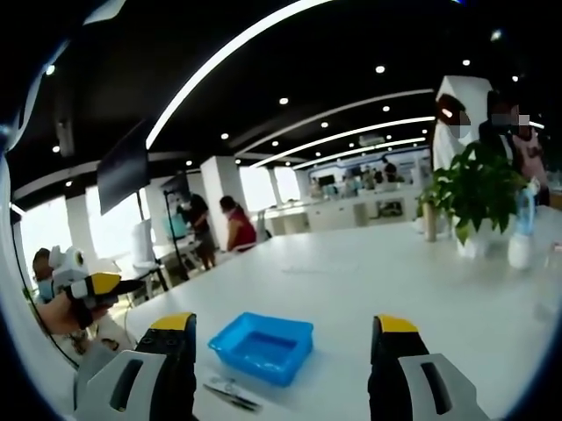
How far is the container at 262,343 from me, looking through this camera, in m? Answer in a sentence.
The distance between the lens and the container at 262,343 is 0.326 meters.
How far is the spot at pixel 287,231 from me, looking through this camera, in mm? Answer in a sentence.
Along the camera's viewing axis, the spot at pixel 287,231 is 3574 millimeters out.
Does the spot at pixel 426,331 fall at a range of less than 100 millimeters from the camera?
no
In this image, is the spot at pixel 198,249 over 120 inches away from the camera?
no
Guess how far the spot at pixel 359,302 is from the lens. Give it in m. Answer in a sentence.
The camera is separated from the spot at pixel 359,302 by 0.392 meters.
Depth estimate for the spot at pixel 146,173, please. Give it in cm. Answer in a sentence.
The z-distance from the camera to the spot at pixel 146,173 is 64.7 centimeters.
